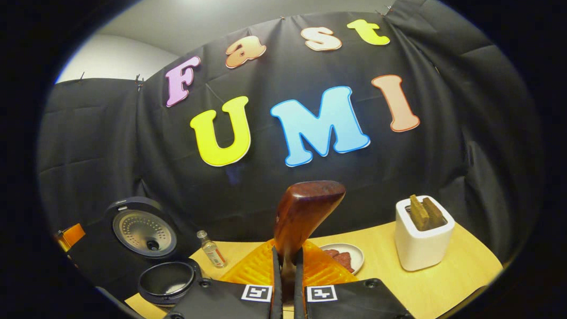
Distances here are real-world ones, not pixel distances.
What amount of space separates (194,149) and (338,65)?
2.745ft

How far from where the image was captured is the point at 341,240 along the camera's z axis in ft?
1.793

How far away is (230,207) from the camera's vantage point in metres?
0.762

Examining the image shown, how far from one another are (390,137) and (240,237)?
2.898 feet

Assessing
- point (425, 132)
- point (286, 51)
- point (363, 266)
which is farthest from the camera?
point (286, 51)

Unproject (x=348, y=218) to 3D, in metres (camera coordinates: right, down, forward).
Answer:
(0.280, 0.289, 0.657)

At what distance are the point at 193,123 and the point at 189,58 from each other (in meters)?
0.598

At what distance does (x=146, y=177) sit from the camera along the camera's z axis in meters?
0.857

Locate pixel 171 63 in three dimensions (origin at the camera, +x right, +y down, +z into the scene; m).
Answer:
(-0.866, -0.844, 0.875)

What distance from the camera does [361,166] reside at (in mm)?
637

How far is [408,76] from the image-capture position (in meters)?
0.561

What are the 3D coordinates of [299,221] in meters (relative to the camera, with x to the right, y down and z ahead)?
(0.008, 0.036, 0.082)

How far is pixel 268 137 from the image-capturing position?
0.714 metres

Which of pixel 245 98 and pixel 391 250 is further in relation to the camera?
pixel 245 98

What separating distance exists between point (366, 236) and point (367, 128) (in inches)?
19.02

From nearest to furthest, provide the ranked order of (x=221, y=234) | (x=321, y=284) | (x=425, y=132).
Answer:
1. (x=321, y=284)
2. (x=425, y=132)
3. (x=221, y=234)

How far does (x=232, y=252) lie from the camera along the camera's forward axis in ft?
2.138

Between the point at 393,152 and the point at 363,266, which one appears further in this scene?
the point at 393,152

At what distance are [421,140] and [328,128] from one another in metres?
0.440

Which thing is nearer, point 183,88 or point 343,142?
point 343,142

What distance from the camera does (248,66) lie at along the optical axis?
73.1 centimetres

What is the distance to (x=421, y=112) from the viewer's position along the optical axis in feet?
1.830

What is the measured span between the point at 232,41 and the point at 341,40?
636 mm
